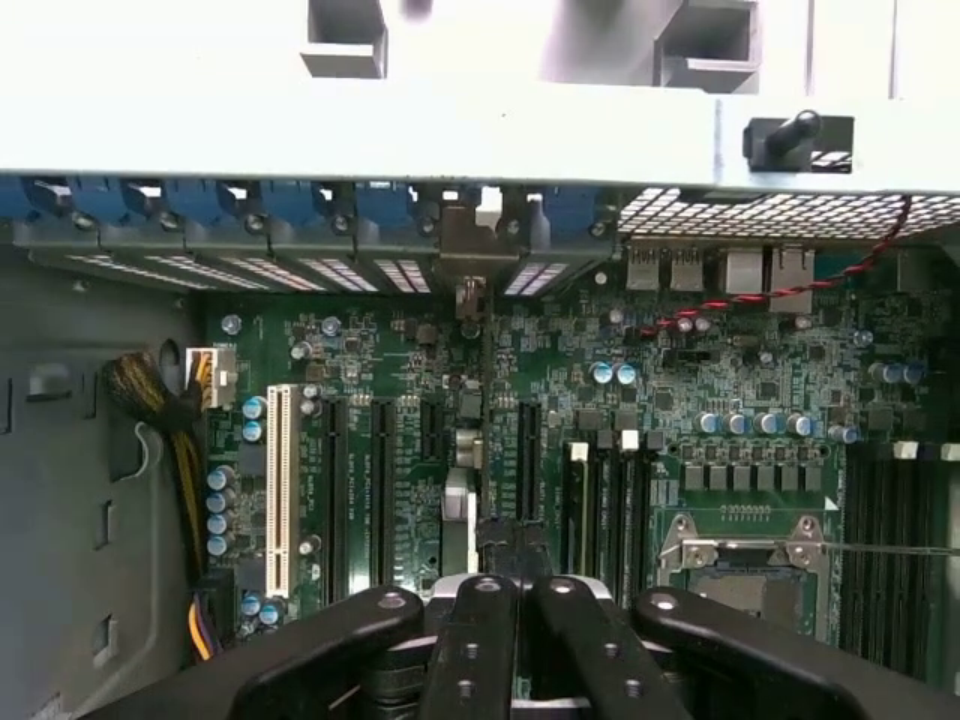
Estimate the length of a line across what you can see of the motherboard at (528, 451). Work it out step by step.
True size ≈ 29.2 cm
Edge pixels: (209, 449), (916, 454)
Size in the image = √((916 − 209)² + (454 − 449)²) = 707 px
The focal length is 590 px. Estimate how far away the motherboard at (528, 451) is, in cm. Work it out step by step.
Distance from the camera = focal length × true size ÷ size in the image = 590 × 29.2 ÷ 707 = 24.4 cm
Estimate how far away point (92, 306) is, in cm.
18.2
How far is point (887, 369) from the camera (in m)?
0.25
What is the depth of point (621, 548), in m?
0.25
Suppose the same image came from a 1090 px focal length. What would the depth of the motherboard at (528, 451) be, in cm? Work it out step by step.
Distance from the camera = focal length × true size ÷ size in the image = 1090 × 29.2 ÷ 707 = 45.0 cm
